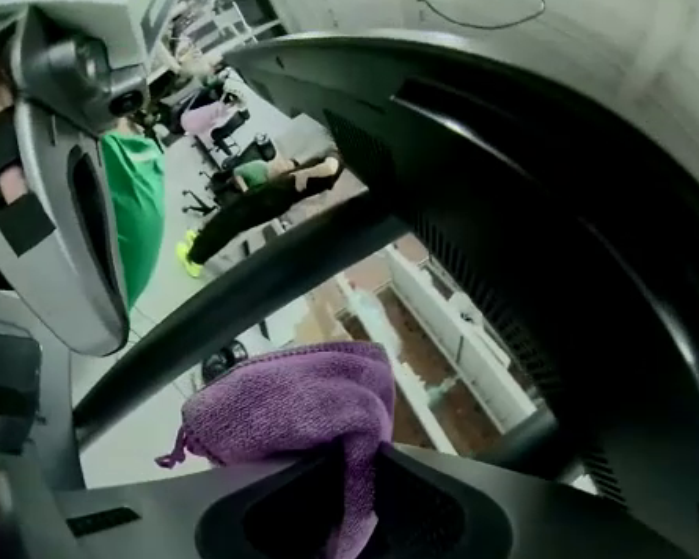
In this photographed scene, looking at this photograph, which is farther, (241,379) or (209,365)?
(209,365)

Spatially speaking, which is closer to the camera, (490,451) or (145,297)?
(490,451)

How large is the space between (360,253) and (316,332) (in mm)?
1158

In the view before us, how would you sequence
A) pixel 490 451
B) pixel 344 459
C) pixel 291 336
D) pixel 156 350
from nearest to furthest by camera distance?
pixel 344 459 < pixel 490 451 < pixel 156 350 < pixel 291 336

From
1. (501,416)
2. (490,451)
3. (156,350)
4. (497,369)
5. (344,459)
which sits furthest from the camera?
(501,416)

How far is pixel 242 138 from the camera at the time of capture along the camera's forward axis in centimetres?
438.8

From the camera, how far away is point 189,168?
307.2 centimetres

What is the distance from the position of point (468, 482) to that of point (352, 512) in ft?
0.208

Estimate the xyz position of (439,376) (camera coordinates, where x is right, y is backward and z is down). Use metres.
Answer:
(0.670, -1.596, 0.708)

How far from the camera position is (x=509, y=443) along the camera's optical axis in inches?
3.88

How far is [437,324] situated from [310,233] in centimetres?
158.1

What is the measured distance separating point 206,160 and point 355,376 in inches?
211.16

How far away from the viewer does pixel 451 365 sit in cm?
159.9

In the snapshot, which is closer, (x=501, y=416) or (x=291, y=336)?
(x=501, y=416)

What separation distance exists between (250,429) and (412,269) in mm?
1499

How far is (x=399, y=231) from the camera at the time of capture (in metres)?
0.187

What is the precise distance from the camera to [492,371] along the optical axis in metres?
0.985

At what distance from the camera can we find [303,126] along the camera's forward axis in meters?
4.908

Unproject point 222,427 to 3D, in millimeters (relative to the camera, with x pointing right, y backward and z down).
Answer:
(-55, -82, 60)

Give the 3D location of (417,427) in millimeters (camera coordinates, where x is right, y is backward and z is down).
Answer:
(468, -1402, 1021)

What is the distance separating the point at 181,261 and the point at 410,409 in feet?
6.939

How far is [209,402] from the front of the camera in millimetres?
88

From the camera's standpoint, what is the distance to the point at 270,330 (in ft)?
7.786
